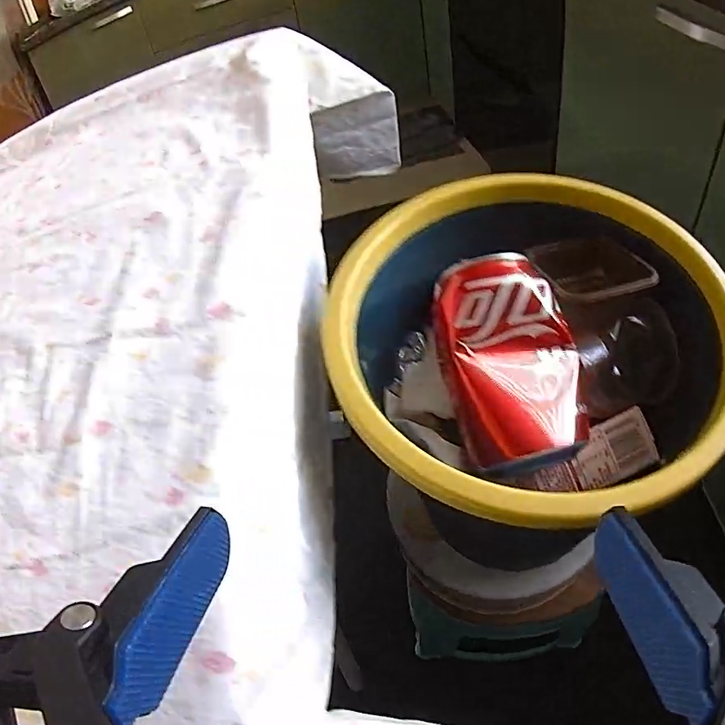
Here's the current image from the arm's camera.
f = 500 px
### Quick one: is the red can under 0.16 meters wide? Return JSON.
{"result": true}

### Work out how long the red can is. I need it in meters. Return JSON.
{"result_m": 0.106}

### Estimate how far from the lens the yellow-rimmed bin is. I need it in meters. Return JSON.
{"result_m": 0.190}

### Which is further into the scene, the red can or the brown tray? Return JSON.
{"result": "brown tray"}

